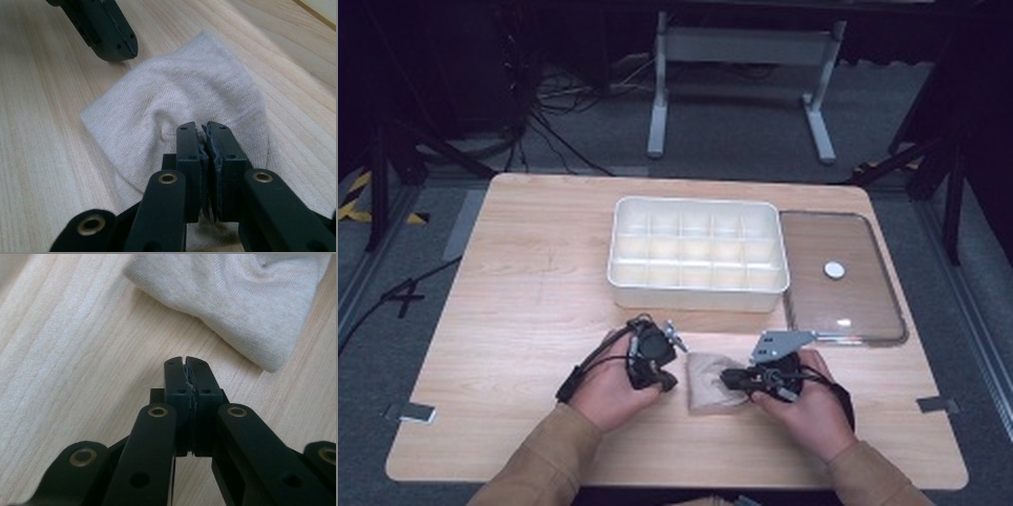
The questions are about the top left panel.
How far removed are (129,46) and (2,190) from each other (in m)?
0.106

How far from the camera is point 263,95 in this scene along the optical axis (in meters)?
0.132

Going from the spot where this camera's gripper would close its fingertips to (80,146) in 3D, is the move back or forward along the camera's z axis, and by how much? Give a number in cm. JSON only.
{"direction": "forward", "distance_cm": 2.1}

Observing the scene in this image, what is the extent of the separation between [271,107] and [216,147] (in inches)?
2.67

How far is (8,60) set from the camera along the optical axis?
0.576ft

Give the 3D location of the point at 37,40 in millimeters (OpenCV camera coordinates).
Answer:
(-101, -67, 183)

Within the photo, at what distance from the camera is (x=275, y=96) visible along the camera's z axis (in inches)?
5.16

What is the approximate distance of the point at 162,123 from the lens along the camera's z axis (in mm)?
103

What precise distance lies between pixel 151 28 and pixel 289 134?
0.403 ft

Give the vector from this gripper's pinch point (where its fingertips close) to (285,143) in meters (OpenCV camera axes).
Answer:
(0.046, 0.003, 0.005)

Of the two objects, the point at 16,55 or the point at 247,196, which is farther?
the point at 16,55

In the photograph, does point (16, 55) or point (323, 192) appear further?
point (16, 55)

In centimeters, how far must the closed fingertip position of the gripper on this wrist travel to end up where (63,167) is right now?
7.6

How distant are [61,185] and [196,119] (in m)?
0.080

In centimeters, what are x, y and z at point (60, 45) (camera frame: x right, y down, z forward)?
(-8.1, -6.1, 17.6)

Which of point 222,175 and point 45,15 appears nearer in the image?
point 222,175

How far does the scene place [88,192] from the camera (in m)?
0.118

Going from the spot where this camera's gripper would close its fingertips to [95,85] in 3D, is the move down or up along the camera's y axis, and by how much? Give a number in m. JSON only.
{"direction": "up", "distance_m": 0.033}

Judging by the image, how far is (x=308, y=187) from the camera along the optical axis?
0.343 ft

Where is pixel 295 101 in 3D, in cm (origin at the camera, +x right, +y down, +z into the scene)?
(7.4, -1.4, 12.7)

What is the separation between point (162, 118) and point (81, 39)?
0.380ft

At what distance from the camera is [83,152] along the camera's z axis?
0.427 ft

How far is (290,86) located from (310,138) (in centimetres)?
3.5

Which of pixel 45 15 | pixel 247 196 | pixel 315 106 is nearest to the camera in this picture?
pixel 247 196

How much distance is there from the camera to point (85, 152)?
5.11 inches

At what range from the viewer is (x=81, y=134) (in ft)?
0.445

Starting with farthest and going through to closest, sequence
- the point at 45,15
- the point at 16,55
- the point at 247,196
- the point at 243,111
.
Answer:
the point at 45,15, the point at 16,55, the point at 243,111, the point at 247,196
